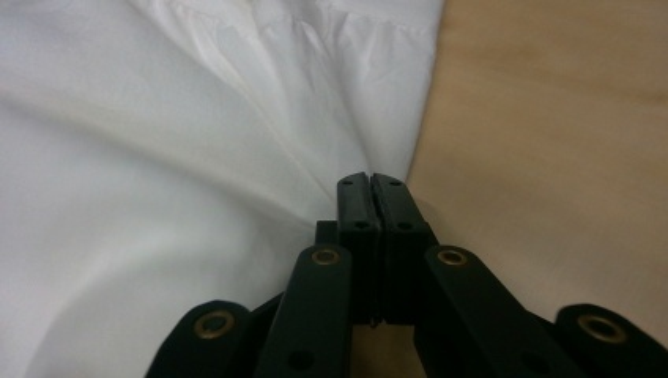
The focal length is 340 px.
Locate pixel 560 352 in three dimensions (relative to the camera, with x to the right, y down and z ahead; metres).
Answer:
(0.032, 0.023, 0.049)

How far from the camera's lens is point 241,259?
0.11 m

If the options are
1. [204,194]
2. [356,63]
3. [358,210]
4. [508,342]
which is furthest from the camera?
[356,63]

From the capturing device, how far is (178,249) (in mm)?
110

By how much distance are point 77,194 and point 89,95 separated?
0.191ft

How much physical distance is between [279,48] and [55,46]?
0.12 meters

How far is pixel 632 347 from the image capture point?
5.3 cm

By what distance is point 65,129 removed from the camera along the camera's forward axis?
0.15 metres

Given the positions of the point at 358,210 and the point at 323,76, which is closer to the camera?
the point at 358,210

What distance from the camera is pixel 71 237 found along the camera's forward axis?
0.12m

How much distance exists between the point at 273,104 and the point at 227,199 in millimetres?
49

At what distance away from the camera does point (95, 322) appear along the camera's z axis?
9.9 cm

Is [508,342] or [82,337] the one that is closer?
[508,342]

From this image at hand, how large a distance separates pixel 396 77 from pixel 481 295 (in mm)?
119

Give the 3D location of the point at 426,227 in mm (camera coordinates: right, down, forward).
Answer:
(21, 9, 78)

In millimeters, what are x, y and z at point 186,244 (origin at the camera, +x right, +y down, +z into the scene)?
(-48, 18, 111)

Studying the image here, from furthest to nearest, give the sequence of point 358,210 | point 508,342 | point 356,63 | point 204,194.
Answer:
point 356,63
point 204,194
point 358,210
point 508,342

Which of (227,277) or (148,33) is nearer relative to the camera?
(227,277)

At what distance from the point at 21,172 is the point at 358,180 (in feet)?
0.44

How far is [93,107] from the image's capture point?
0.502ft

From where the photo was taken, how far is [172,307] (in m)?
0.10

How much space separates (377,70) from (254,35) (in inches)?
2.44

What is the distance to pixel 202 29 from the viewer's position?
0.17 meters
